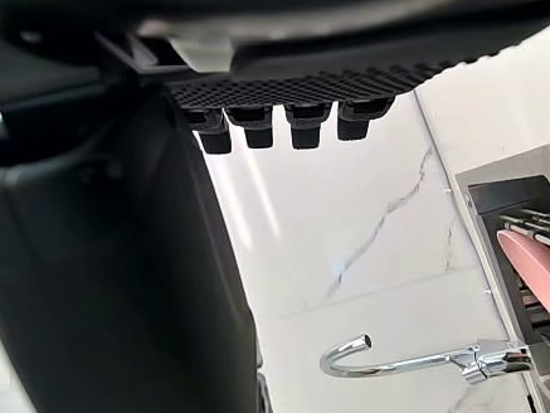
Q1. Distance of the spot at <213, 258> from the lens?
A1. 6.7 cm.

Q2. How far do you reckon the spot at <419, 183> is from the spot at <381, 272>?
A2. 19.5 cm.

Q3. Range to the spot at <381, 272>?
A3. 76.3 cm.

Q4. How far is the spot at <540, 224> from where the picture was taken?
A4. 42.7 cm.

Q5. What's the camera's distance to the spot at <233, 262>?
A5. 8.5 cm.

